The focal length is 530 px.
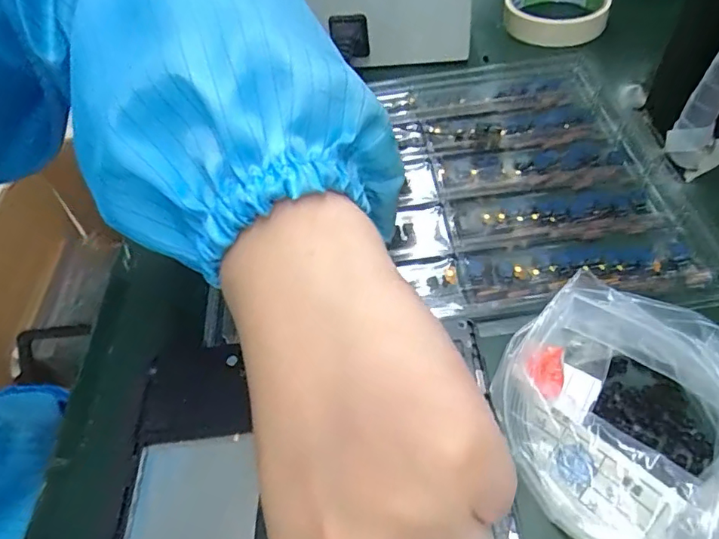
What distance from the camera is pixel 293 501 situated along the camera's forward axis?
0.129 meters

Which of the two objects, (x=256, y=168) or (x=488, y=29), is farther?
(x=488, y=29)

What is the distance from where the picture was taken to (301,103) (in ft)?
0.469

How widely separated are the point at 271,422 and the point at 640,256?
9.12 inches

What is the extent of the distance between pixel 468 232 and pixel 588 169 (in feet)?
0.304

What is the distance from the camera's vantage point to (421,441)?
0.379 feet

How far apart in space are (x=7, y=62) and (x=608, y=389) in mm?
284

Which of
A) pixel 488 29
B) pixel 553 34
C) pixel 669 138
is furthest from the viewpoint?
pixel 488 29

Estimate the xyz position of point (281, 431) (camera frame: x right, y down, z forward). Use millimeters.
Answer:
(-20, 42, 137)

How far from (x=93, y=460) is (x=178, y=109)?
0.178 metres

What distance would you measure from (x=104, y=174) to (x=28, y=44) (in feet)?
0.309

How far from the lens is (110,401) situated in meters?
0.256

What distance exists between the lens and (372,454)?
0.118 metres

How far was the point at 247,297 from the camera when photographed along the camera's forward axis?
5.71 inches

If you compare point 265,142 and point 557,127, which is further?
point 557,127

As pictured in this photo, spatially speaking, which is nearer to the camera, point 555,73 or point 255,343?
point 255,343

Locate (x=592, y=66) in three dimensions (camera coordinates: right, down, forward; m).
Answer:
(0.181, -0.157, 0.404)

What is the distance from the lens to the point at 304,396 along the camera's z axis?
0.132 metres

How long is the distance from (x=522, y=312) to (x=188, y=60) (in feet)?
0.618

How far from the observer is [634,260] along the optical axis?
11.06 inches

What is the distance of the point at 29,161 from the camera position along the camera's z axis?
0.853 ft

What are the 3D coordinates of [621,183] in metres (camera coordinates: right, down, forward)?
(0.159, -0.052, 0.314)

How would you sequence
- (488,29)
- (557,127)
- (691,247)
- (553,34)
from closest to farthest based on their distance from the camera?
(691,247), (557,127), (553,34), (488,29)
